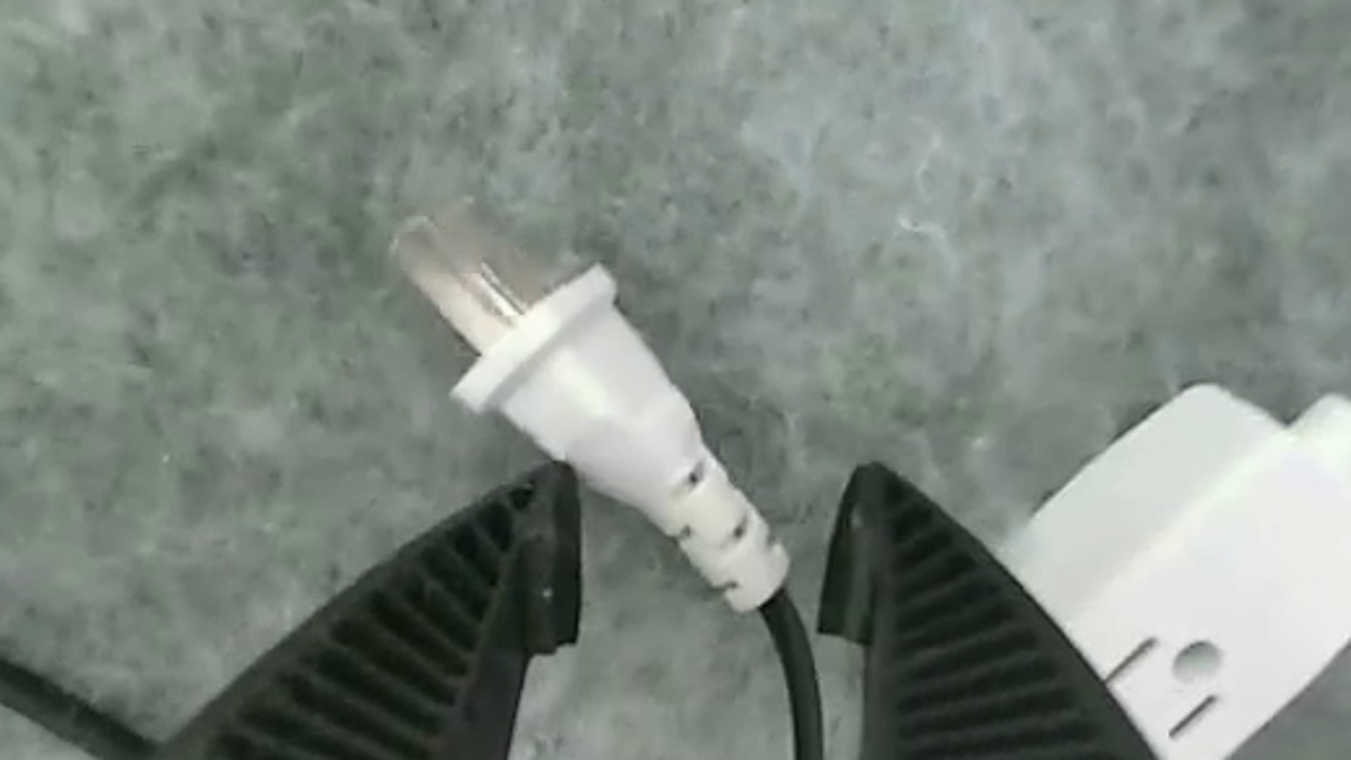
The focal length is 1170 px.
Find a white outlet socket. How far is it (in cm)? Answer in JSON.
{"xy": [1209, 563], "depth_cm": 13.6}
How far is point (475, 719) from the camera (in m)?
0.099
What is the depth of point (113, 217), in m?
0.133
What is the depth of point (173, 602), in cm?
14.3
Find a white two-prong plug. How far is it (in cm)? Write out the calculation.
Position in the image: (566, 378)
Edge pixels: (397, 235), (743, 493)
Size in the image = sqrt((743 - 397)**2 + (493 - 235)**2) = 432 px
Physical size ~ 4.9 cm
Depth = focal length * physical size / size in the image = 1170 * 4.9 / 432 = 13.3 cm
